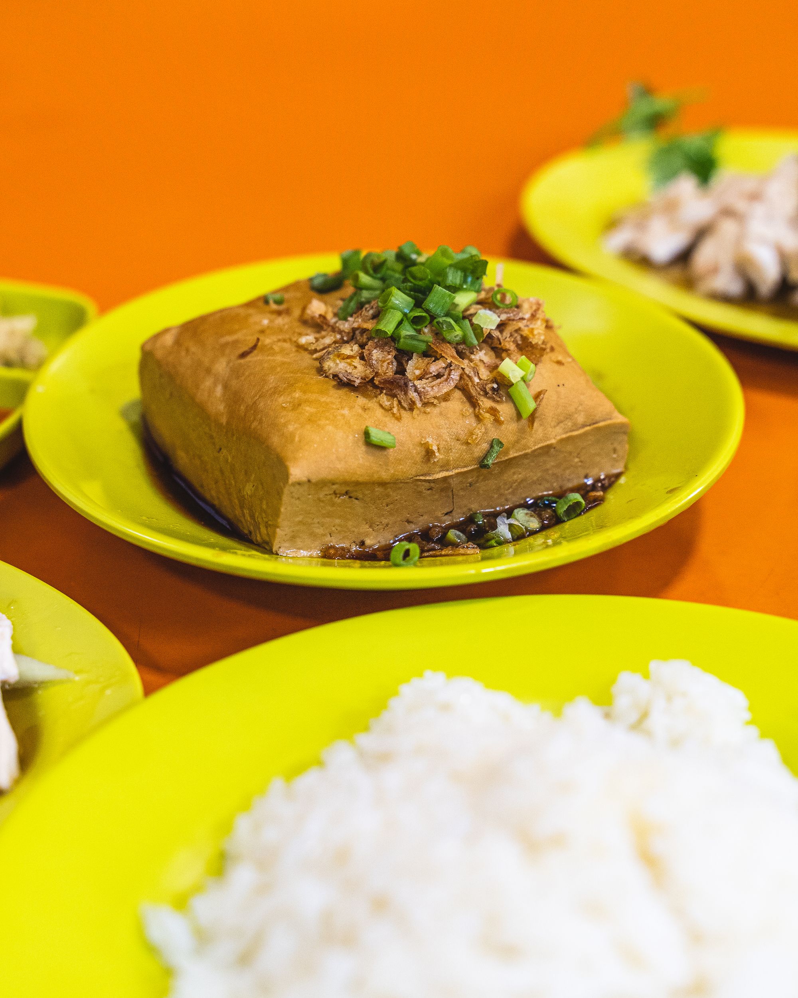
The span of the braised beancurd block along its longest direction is 4.7 inches.
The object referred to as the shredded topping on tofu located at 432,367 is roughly 2.4 inches long.
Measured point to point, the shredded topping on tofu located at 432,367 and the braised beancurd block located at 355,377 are 0.7 inches apart.
